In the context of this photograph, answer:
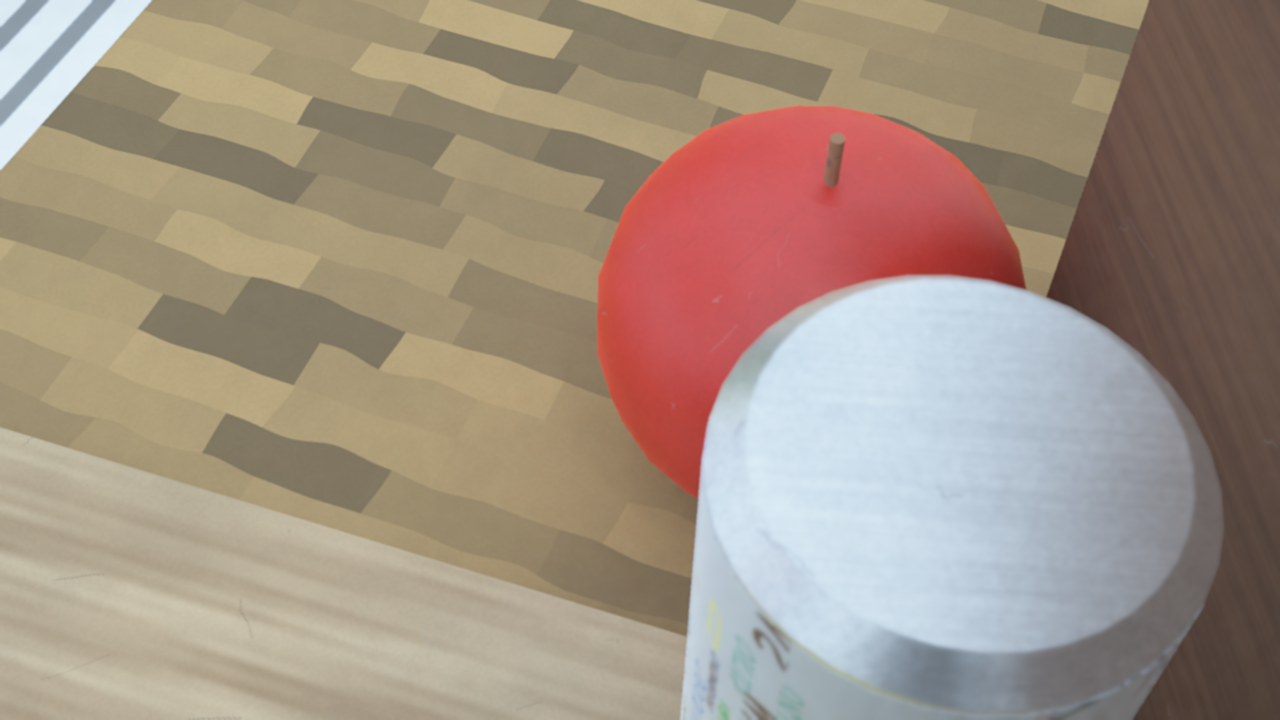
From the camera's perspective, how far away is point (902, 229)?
10.27 inches

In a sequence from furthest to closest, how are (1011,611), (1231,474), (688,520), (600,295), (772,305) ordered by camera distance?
(688,520) → (600,295) → (772,305) → (1231,474) → (1011,611)

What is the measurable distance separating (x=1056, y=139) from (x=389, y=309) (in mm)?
164

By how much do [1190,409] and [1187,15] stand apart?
5.9cm

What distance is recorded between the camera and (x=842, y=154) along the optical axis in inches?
10.19

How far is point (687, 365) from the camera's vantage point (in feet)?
0.86

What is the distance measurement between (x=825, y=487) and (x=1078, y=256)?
146 mm

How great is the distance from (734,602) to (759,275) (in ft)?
0.35

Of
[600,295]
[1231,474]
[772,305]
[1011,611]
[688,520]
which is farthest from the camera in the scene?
[688,520]

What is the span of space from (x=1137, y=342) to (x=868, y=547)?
12.6cm

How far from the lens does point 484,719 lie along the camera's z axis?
28.3 cm

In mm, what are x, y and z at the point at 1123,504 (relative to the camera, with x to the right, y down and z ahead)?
(48, 14, 154)

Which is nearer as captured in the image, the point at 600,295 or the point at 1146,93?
the point at 1146,93

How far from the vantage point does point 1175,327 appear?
0.24 m

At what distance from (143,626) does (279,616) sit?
25 millimetres

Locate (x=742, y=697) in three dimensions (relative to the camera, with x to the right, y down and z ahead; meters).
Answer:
(0.011, 0.036, 0.169)

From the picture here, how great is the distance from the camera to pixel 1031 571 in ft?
0.49

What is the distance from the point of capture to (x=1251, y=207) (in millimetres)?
216

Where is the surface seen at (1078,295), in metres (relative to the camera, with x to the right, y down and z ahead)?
(0.080, -0.012, 0.285)

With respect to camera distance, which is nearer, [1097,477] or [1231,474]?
[1097,477]

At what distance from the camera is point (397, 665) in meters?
0.29

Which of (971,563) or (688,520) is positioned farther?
(688,520)

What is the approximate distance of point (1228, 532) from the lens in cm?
23.1
